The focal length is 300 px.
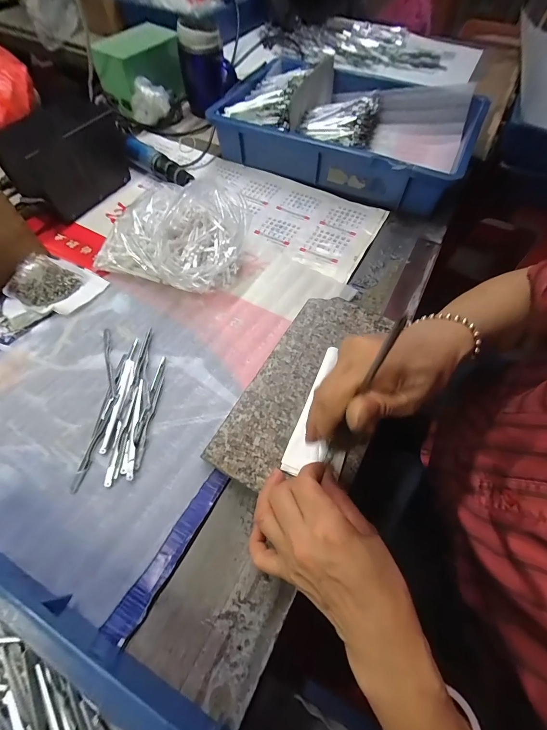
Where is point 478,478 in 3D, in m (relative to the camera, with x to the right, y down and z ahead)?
(0.210, 0.116, 0.309)

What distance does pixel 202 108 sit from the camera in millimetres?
653

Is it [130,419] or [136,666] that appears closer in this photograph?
[136,666]

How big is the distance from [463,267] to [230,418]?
1.306m

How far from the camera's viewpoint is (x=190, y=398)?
34.8 cm

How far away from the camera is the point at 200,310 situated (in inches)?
16.08

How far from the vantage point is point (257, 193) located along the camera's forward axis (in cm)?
54.2

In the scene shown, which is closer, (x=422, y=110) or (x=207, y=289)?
(x=207, y=289)

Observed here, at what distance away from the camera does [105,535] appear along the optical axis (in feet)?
0.915

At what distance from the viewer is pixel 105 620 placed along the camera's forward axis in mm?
249

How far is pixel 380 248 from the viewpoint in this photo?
0.467 meters

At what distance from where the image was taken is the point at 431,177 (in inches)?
17.12

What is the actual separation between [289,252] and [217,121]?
296 millimetres

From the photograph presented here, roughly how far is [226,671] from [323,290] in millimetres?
406

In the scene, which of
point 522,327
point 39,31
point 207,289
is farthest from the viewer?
point 39,31

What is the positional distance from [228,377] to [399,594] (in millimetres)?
249

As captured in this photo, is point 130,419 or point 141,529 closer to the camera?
point 141,529

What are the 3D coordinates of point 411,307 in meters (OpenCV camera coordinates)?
(0.185, -0.077, 0.405)

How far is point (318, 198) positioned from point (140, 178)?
333 millimetres

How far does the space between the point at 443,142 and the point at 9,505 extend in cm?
87.3

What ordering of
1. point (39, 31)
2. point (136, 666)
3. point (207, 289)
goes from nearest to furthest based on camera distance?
point (136, 666), point (207, 289), point (39, 31)

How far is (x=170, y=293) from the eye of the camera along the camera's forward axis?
429 millimetres

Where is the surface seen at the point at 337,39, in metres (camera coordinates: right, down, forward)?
(0.191, -0.965, 0.898)
